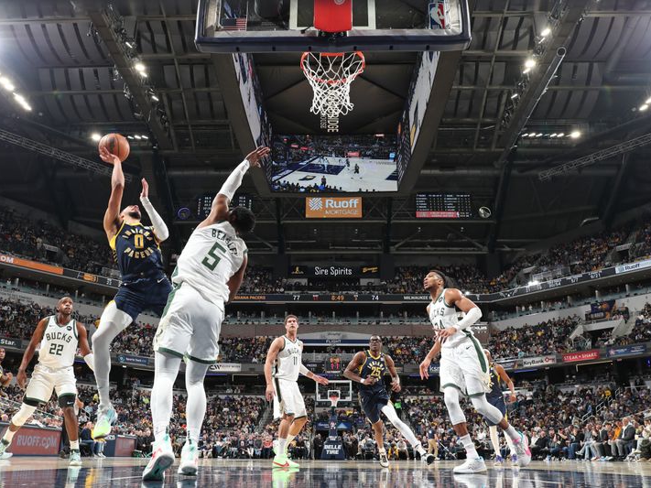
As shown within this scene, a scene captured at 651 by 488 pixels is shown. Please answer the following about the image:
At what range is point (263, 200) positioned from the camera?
3576cm

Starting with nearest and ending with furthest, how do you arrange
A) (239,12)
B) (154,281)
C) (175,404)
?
(154,281) → (239,12) → (175,404)

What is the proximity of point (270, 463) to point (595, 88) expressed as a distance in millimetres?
25460

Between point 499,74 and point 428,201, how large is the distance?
9.41 m

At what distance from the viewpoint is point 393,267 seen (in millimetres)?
40096

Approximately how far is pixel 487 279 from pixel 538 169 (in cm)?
900

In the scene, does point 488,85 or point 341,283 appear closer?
point 488,85

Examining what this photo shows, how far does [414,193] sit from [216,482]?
3256 cm

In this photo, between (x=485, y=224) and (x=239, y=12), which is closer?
(x=239, y=12)

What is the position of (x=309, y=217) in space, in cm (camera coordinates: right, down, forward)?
(-92, -148, 2985)

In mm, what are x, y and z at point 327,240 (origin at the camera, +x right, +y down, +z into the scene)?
(132, -270, 39701)

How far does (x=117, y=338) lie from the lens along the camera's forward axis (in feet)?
111

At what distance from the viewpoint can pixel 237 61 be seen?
1750cm

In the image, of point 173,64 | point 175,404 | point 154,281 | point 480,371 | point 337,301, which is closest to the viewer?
point 154,281

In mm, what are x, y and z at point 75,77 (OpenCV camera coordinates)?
(-12715, -8477, 27010)

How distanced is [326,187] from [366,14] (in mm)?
14193

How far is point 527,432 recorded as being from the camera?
23.7m

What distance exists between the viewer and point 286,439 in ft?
27.2

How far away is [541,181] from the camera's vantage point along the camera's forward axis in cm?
3549

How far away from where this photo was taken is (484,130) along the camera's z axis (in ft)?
99.3

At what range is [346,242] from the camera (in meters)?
40.0

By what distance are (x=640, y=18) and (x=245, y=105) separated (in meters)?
17.3

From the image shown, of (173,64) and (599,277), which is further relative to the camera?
(599,277)
